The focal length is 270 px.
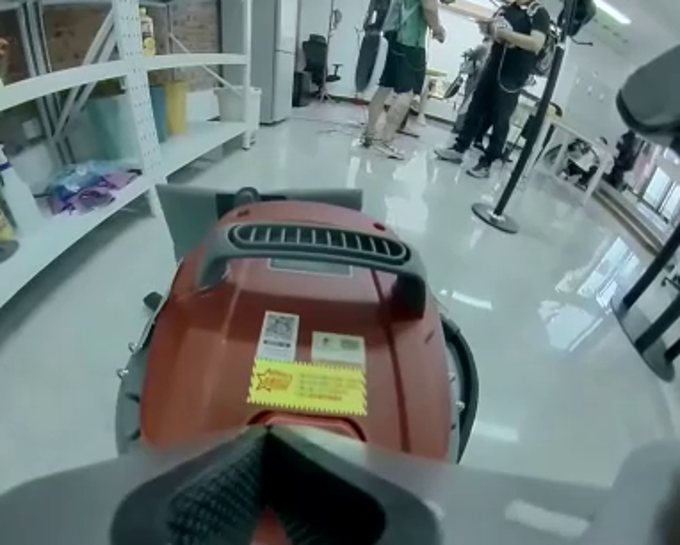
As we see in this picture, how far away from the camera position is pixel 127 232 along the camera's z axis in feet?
2.581

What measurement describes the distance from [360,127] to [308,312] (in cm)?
298.2

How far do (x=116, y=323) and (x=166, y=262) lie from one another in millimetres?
259

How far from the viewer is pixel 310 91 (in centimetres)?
405.9

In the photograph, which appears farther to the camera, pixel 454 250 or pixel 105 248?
pixel 454 250

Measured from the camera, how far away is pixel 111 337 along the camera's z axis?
48.1 cm

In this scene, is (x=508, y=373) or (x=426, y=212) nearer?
(x=508, y=373)

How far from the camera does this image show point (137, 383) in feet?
0.502

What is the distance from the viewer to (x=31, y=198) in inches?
17.14

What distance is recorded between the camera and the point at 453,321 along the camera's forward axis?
2.573 ft

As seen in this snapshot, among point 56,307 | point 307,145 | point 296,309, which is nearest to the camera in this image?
point 296,309

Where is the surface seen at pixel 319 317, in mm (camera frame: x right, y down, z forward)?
(-11, 26, 153)

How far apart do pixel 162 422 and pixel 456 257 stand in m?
1.108

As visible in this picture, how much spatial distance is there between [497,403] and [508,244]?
0.916 m

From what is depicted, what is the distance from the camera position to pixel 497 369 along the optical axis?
2.244 feet

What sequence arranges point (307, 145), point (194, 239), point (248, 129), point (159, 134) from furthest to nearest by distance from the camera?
point (307, 145) → point (248, 129) → point (159, 134) → point (194, 239)

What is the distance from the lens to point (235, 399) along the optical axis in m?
0.117

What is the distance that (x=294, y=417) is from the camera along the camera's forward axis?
123 millimetres

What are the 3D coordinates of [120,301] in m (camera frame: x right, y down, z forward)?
(-0.583, 0.068, 0.564)

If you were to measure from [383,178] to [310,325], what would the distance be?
1.561 metres

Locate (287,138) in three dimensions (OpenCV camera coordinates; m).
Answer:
(-0.366, -1.054, 1.986)

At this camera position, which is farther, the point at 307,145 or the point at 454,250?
the point at 307,145

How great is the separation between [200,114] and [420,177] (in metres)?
1.754
